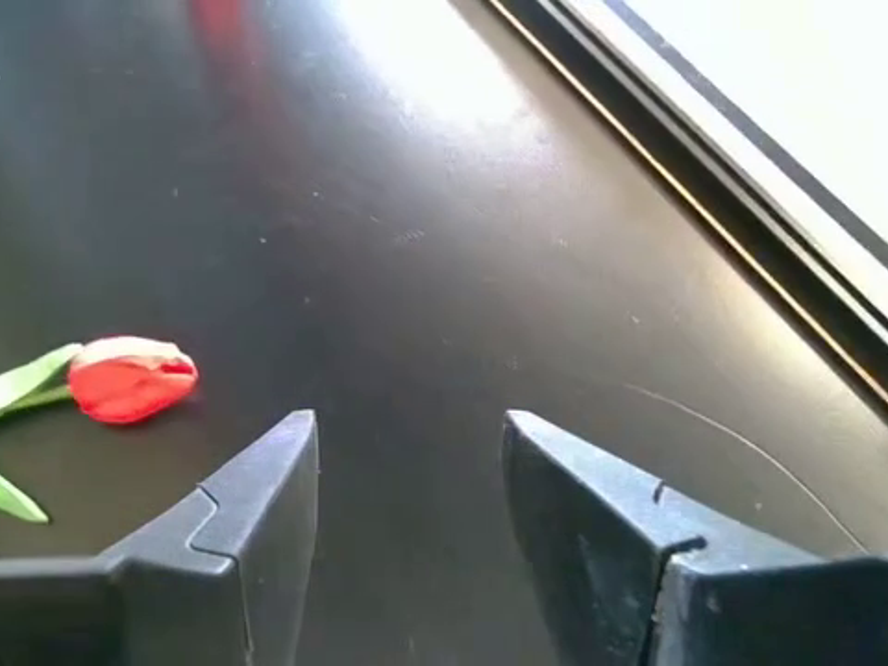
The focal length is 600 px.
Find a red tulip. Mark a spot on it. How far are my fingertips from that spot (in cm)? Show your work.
Where the fingertips would meet: at (425, 435), depth: about 10.9 cm
Red tulip: at (130, 372), depth: about 22.7 cm
Ahead = object depth - fingertip depth = 22.7 - 10.9 = 11.8 cm
Right of the fingertips: about -10.0 cm
Down from the fingertips: about -0.3 cm
Straight-line distance = sqrt(ahead^2 + right^2 + down^2) = sqrt(11.8^2 + (-10.0)^2 + (-0.3)^2) = 15.5 cm
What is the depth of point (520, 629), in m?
0.233
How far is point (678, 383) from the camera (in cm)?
28.7
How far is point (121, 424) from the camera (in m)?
0.246
